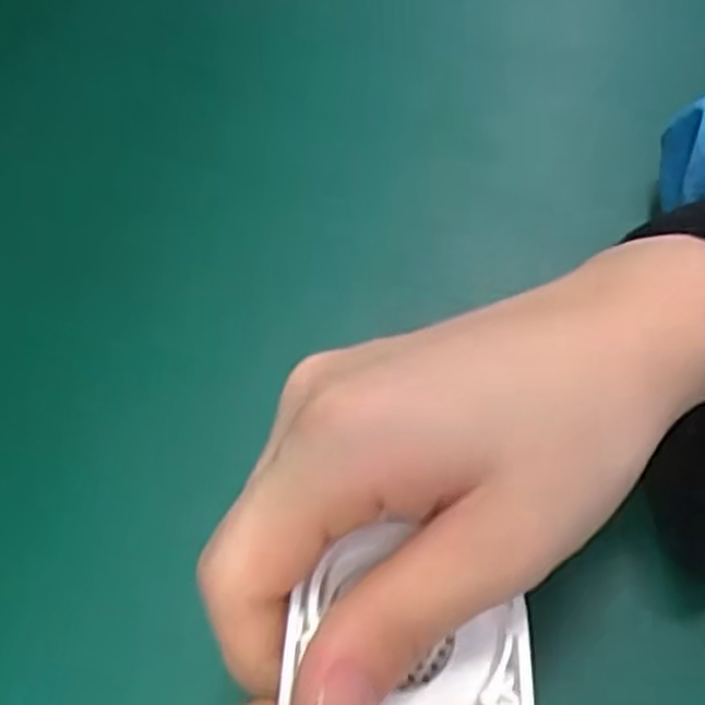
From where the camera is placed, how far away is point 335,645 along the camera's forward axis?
16.0 centimetres

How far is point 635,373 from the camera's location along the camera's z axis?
0.593 feet

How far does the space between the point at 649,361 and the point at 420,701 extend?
0.287ft

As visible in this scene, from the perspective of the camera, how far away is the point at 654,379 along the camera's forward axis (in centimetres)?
18.3

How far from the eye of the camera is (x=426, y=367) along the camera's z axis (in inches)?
6.77

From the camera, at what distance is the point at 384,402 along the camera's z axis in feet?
0.539

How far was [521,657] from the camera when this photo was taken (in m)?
0.179

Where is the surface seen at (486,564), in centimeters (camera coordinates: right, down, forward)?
(2.7, 4.2, 16.6)

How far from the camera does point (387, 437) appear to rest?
0.161 m

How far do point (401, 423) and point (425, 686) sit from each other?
59mm

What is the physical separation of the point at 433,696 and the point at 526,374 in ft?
0.230

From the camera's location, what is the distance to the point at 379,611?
163mm

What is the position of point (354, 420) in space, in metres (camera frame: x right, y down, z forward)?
(0.001, 0.013, 0.162)

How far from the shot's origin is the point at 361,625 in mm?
162

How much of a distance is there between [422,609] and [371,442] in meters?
0.035

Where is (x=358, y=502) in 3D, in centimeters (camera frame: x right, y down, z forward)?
(0.1, 2.9, 16.4)
